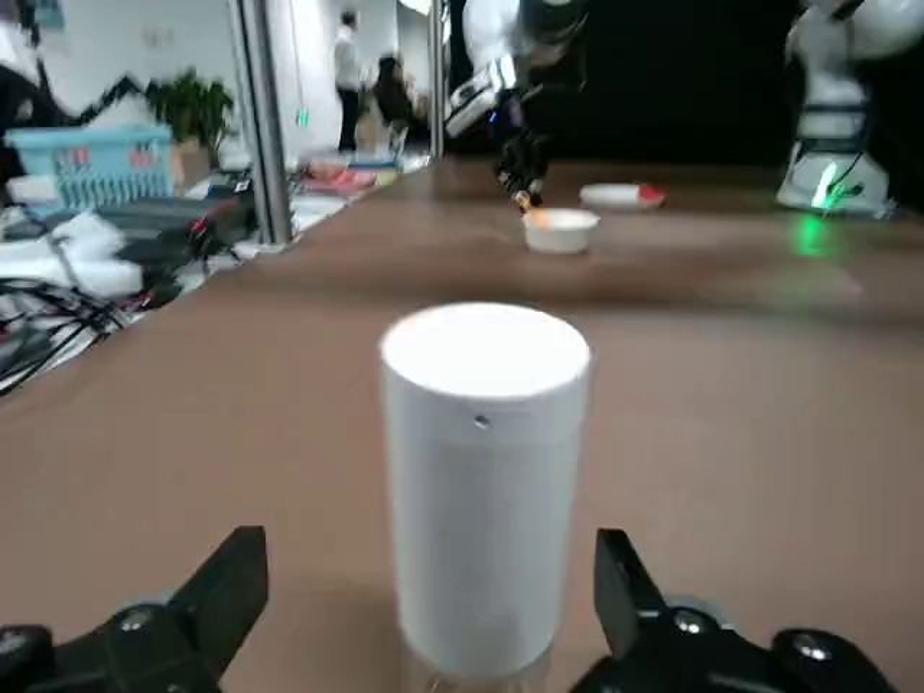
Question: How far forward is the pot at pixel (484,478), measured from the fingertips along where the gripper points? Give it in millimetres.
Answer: roughly 9 mm

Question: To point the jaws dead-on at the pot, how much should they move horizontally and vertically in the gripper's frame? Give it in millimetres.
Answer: right by 14 mm; up by 14 mm

